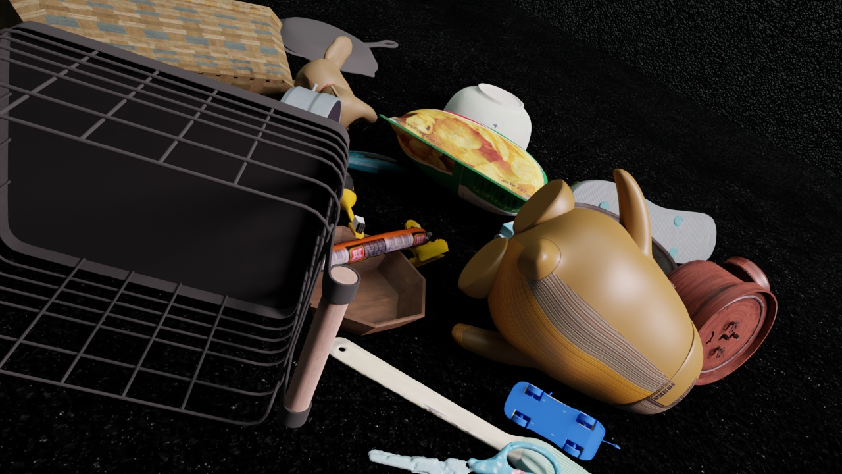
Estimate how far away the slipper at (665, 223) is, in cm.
81.2
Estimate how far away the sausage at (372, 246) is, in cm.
52.5
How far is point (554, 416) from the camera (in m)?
0.458
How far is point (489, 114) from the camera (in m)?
0.954
